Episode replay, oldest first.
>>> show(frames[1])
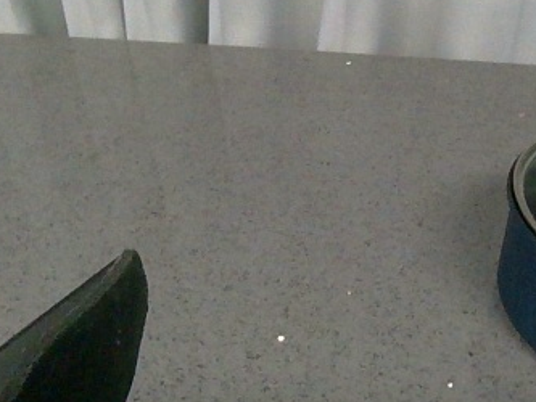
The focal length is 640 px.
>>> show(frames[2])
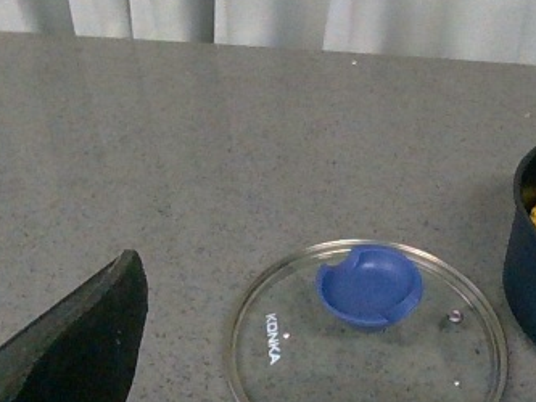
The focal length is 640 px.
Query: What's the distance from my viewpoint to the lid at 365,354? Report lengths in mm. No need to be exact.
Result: 387 millimeters
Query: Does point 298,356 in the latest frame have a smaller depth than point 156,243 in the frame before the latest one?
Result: yes
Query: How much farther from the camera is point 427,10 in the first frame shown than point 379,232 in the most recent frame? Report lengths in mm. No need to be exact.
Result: 217 millimeters
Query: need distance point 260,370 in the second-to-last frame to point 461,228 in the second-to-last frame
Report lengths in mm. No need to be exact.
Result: 190 millimeters
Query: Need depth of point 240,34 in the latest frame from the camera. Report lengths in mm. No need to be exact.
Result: 743 millimeters
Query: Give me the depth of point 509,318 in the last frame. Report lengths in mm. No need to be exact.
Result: 403 millimeters
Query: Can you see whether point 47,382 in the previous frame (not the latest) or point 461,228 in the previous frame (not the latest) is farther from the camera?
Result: point 461,228 in the previous frame (not the latest)
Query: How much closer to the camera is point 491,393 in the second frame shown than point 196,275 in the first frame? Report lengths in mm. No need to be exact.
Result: 89 millimeters
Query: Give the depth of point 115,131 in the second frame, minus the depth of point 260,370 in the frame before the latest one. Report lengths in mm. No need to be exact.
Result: 234 millimeters
